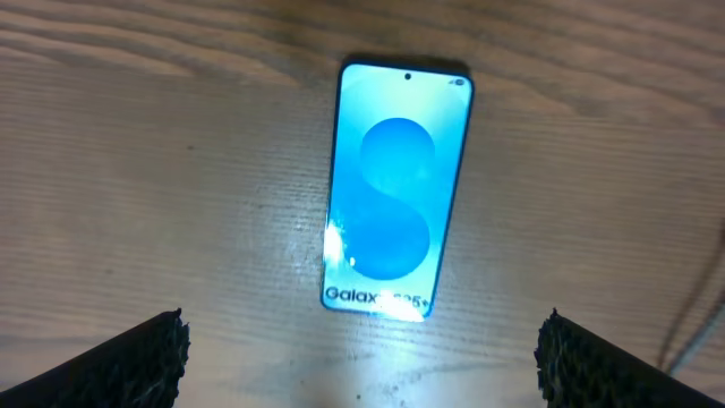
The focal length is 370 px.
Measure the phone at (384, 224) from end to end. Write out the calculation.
Actual size ≈ 15.6 cm
Edge pixels: (371, 313), (409, 65)
Size in the image = √((409 - 371)² + (313 - 65)²) = 251 px
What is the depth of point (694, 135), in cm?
21.7
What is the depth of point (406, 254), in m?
0.232
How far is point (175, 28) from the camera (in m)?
0.200
